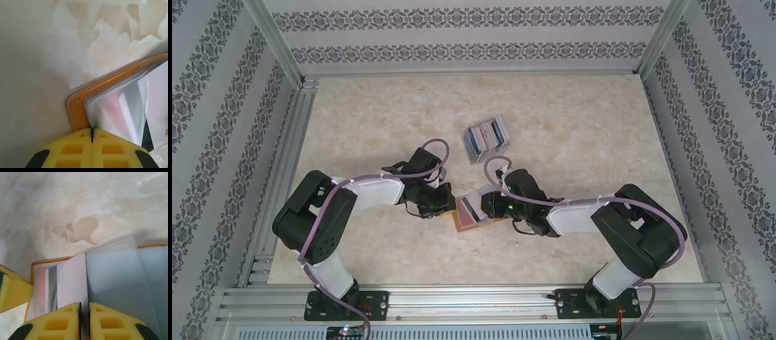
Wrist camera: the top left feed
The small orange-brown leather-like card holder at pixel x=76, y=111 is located 2.5 centimeters from the end effector's fingertips.
